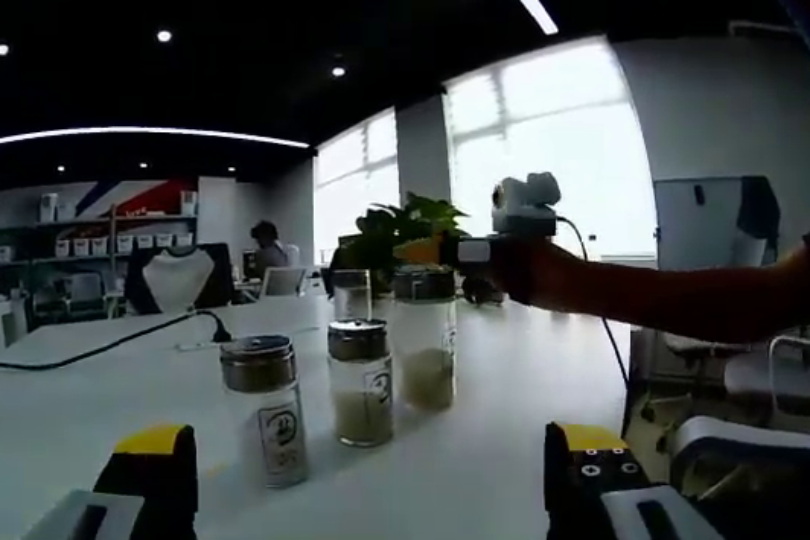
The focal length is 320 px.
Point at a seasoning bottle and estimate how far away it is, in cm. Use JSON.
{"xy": [360, 362], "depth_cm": 20.8}
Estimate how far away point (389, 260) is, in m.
1.032
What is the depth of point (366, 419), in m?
0.210
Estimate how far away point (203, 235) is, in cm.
450.3
